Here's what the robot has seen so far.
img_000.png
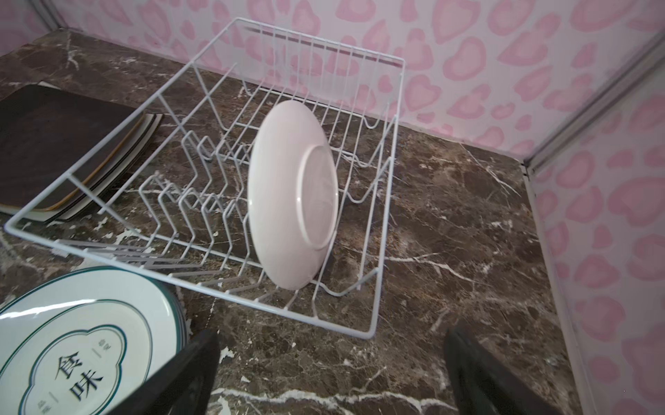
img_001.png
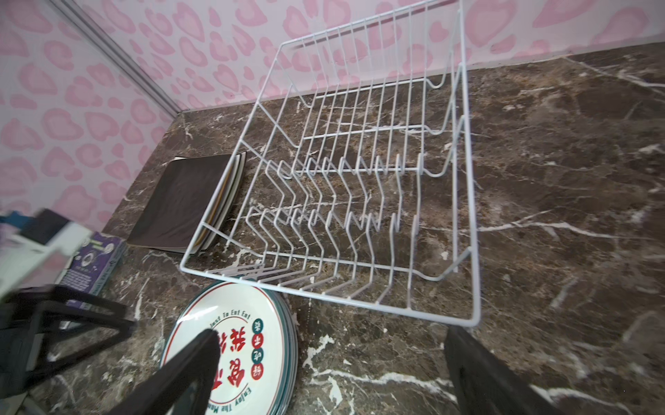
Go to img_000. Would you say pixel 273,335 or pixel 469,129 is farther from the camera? Pixel 469,129.
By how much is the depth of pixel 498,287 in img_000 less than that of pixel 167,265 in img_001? 12.3 centimetres.
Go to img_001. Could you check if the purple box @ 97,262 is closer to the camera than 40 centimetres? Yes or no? No.
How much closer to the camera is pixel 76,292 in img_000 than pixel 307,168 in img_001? 18.5 centimetres.
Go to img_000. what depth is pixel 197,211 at 35.5 centimetres.
